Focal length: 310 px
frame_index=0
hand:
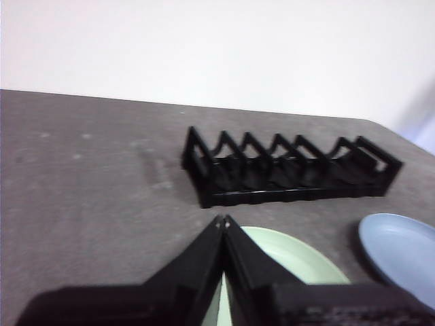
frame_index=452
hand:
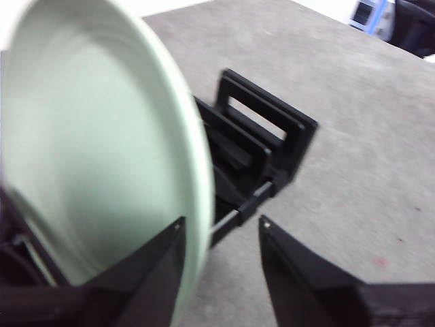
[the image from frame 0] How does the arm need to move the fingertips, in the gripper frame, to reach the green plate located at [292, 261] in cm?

right by 8.8 centimeters, down by 18.2 centimeters, forward by 20.8 centimeters

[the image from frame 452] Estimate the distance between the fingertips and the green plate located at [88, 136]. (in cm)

about 10.9 centimeters

